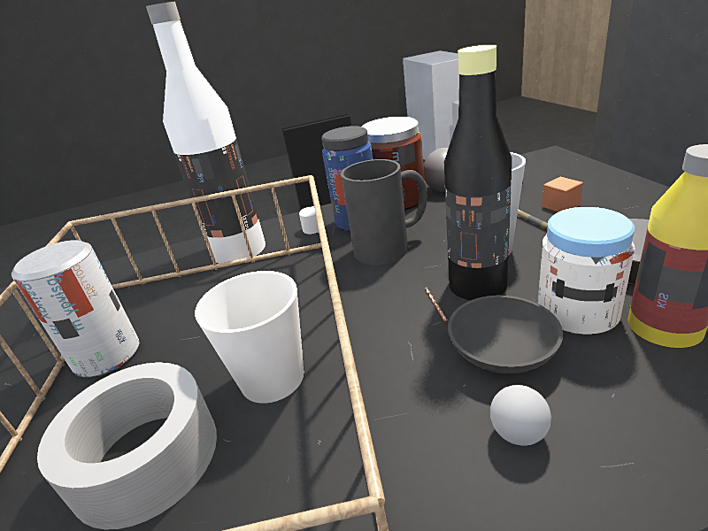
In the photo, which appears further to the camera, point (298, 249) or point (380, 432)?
point (298, 249)

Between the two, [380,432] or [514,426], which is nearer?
[514,426]

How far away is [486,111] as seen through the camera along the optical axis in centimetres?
37.8

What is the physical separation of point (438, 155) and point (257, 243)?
0.29 m

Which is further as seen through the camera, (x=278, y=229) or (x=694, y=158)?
(x=278, y=229)

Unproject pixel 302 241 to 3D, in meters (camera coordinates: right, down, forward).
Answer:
(-0.072, -0.034, 0.630)

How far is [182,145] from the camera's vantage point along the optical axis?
1.716 feet

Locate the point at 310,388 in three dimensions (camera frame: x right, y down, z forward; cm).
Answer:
(-3.8, 10.6, 39.3)

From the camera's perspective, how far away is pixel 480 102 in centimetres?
37.4

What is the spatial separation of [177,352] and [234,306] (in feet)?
0.36

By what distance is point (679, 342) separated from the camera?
369 mm

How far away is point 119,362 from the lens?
44.7 centimetres

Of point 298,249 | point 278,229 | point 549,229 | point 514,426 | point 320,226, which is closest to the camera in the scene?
point 514,426

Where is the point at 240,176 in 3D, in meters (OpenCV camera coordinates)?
(-0.142, -0.111, 0.566)

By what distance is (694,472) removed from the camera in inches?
11.23

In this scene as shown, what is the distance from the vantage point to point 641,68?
0.75 metres

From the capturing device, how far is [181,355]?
1.496 ft

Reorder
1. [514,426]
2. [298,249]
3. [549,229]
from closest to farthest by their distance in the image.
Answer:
[514,426], [549,229], [298,249]

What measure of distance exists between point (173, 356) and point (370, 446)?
305 mm

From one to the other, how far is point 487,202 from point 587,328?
13.8 cm

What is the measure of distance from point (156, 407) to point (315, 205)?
0.24 meters

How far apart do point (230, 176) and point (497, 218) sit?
0.32 meters

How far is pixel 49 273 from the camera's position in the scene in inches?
15.14
